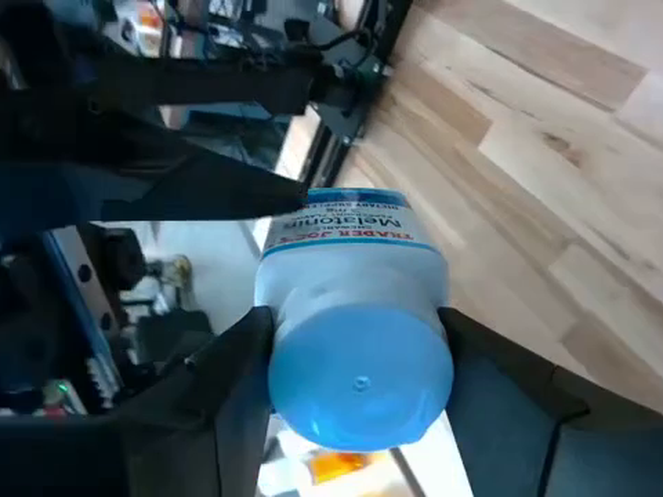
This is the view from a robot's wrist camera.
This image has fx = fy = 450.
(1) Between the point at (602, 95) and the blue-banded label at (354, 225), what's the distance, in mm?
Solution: Straight line: 367 millimetres.
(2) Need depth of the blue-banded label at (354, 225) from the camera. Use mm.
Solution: The blue-banded label at (354, 225) sits about 118 millimetres away.
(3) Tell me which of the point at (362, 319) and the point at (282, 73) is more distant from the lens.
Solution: The farther one is the point at (282, 73).
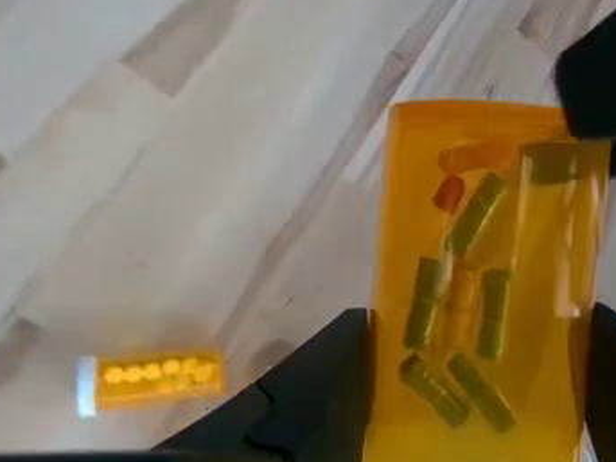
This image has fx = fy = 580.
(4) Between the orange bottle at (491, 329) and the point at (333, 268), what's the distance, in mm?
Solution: Straight line: 239 millimetres.
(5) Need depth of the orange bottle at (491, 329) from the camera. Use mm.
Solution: The orange bottle at (491, 329) sits about 87 millimetres away.
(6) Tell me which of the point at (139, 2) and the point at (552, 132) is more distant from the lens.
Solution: The farther one is the point at (139, 2).
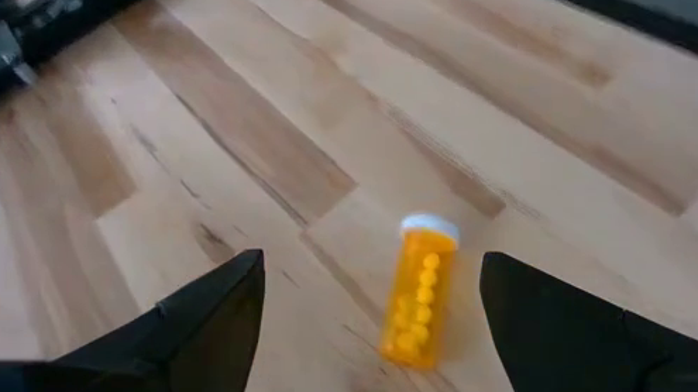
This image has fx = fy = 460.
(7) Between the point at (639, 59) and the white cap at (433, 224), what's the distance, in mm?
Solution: Straight line: 163 millimetres.
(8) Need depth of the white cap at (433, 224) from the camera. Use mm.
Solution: The white cap at (433, 224) sits about 203 millimetres away.
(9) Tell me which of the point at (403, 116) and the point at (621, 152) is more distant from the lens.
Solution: The farther one is the point at (403, 116).
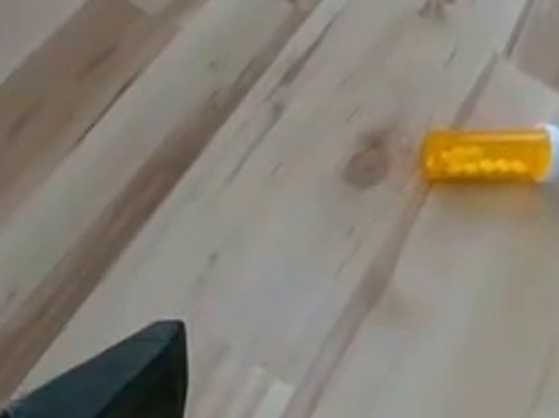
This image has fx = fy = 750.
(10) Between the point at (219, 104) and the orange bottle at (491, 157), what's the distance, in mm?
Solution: Straight line: 127 millimetres.
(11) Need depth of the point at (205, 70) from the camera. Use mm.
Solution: The point at (205, 70) sits about 352 millimetres away.
